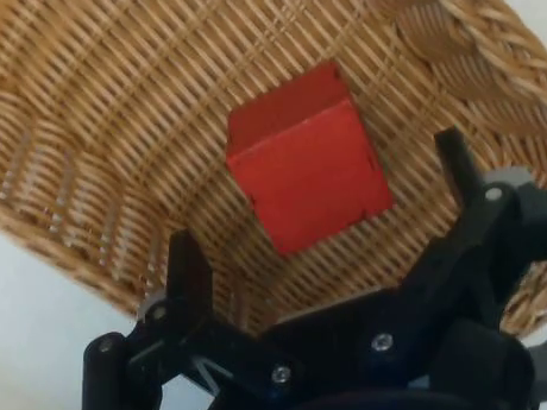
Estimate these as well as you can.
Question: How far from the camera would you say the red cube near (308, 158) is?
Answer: The z-distance from the camera to the red cube near (308, 158) is 0.26 meters.

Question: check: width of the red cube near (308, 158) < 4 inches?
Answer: yes

